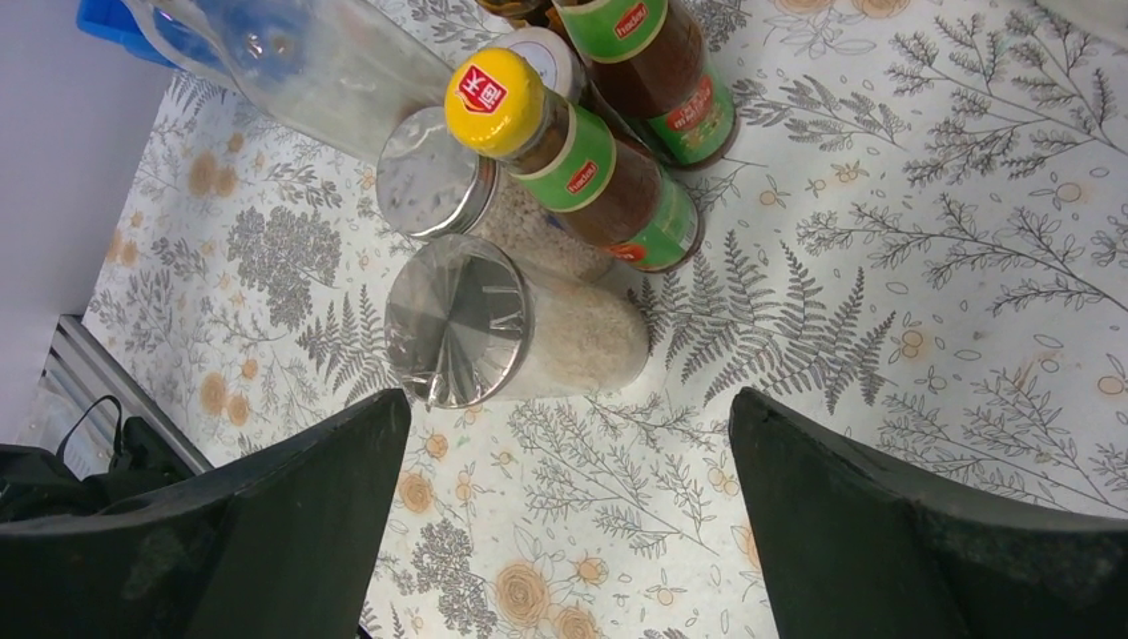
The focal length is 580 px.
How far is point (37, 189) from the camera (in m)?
0.606
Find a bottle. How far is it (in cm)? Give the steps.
Position in the image: (620, 205)
Opposite edges: (543, 204), (604, 123)
Apparent size = sqrt((604 - 543)^2 + (204 - 123)^2) = 101 px
Actual size ≈ 3.9 cm
Depth = focal length * actual size / apparent size = 580 * 3.9 / 101 = 22.4 cm
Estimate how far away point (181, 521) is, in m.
0.066
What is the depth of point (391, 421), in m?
0.137
